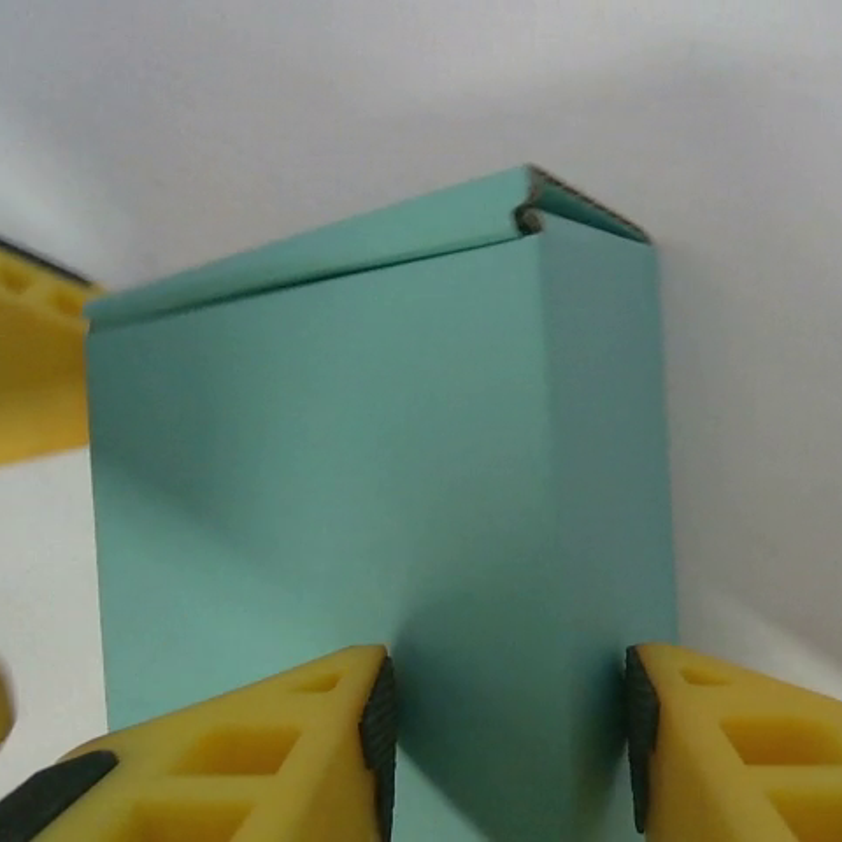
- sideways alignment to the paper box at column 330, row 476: Left: 2.7 cm.
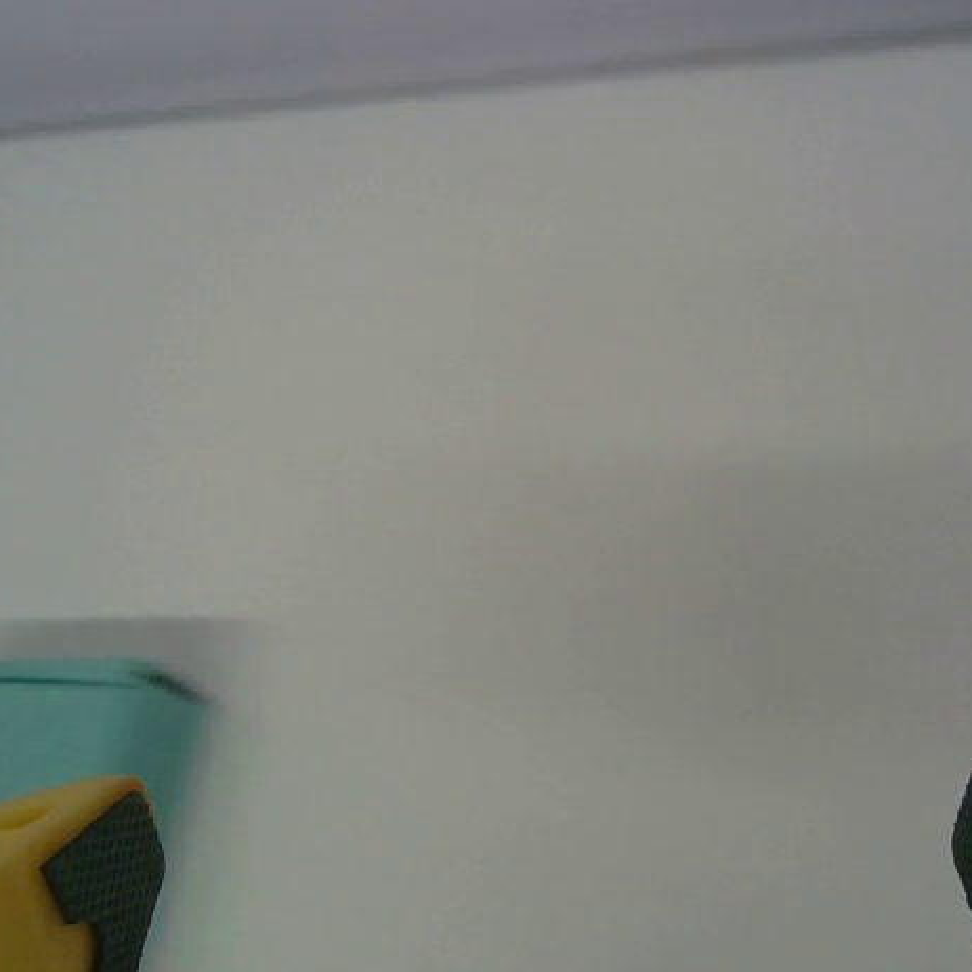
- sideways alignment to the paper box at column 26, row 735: Left: 16.8 cm.
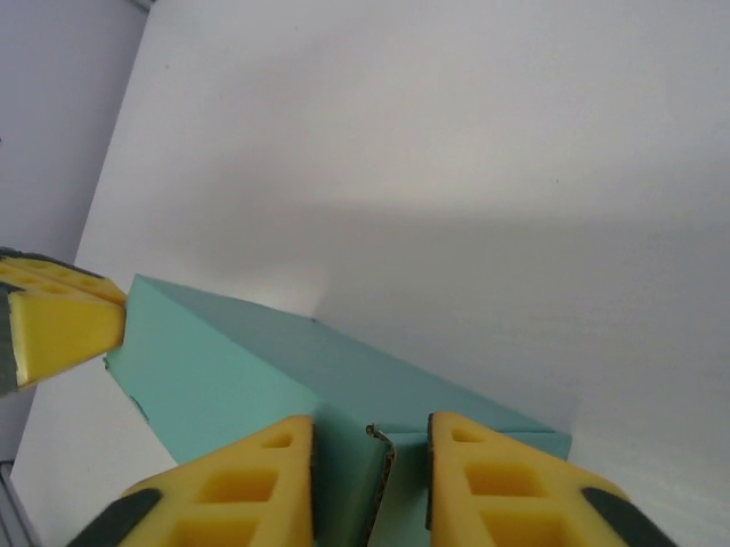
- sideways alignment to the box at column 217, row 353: Left: 4.5 cm.
